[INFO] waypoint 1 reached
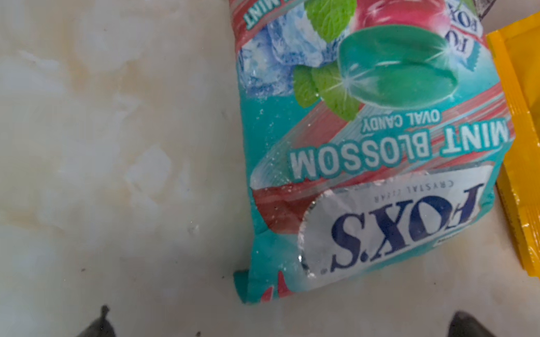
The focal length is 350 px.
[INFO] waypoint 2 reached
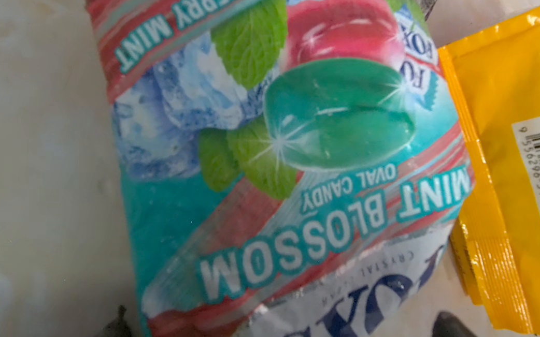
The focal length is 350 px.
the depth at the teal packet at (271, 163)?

9.2 centimeters.

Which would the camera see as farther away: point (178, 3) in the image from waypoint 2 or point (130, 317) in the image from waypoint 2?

Point (130, 317) in the image from waypoint 2.

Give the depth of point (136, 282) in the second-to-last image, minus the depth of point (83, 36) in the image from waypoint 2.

2.7 centimeters.

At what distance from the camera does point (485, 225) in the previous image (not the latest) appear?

20.2 centimeters.

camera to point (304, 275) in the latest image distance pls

9.7 centimeters.

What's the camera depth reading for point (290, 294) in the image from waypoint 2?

9.5 centimeters.

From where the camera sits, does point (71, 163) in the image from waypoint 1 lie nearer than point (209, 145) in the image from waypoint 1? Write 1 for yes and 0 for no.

1

